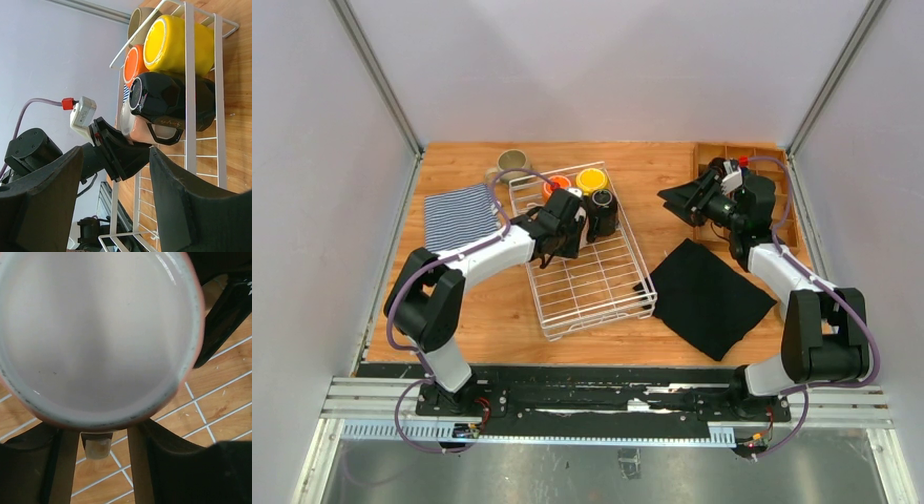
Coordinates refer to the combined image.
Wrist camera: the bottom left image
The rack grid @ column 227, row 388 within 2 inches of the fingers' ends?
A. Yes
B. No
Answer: B.
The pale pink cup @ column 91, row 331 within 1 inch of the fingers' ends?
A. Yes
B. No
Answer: B.
